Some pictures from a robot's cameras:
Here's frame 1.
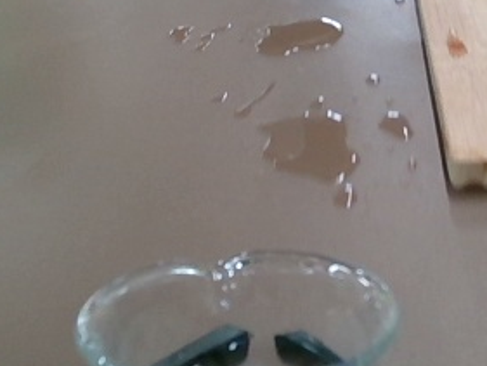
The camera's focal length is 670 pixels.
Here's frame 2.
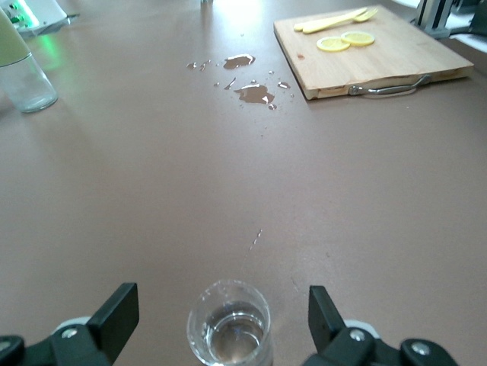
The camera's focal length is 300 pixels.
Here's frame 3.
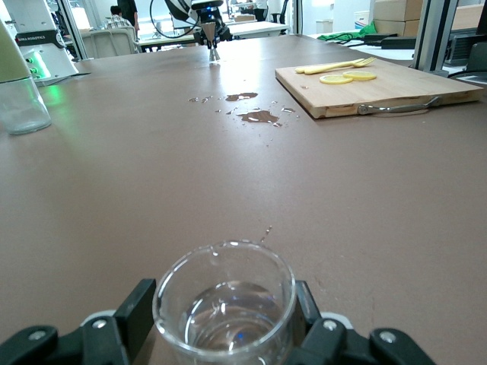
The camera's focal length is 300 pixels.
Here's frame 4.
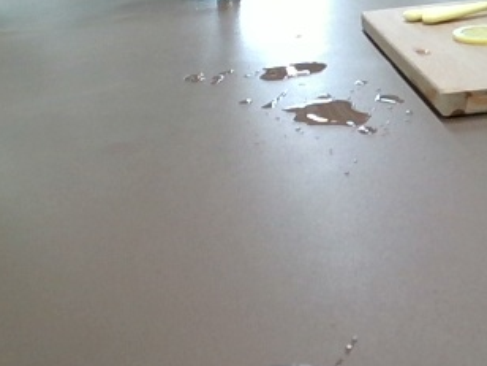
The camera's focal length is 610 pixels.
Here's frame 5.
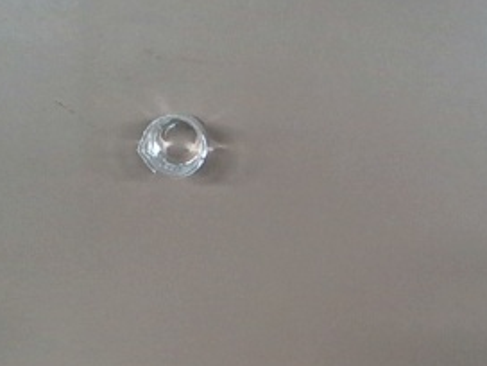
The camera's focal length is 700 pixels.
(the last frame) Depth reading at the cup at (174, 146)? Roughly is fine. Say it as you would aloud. Five hundred ninety-two millimetres
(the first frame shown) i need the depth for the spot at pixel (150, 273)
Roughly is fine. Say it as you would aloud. Two hundred fourteen millimetres
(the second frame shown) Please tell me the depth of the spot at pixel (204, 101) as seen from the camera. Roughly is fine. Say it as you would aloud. Four hundred seventy-three millimetres
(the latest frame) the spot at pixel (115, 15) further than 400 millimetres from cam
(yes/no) Yes
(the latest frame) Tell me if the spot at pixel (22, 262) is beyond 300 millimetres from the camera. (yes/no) Yes
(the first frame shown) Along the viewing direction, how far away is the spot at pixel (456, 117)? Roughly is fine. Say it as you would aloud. Three hundred thirty-six millimetres
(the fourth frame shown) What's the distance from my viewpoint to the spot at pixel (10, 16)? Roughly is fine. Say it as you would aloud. One thousand one hundred eighty-three millimetres
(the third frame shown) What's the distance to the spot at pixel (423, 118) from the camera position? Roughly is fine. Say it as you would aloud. Three hundred seventy-three millimetres
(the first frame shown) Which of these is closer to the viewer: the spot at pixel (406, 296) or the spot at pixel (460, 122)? The spot at pixel (406, 296)
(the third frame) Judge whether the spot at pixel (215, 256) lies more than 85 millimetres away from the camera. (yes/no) Yes
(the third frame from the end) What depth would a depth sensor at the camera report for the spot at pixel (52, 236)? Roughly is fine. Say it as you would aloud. Two hundred thirty-four millimetres
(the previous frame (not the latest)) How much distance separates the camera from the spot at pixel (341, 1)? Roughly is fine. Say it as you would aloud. Eight hundred ninety-four millimetres
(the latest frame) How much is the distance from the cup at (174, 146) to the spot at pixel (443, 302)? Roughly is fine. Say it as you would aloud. Two hundred seventy-five millimetres
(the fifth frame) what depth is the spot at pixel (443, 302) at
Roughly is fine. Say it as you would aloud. Six hundred eleven millimetres
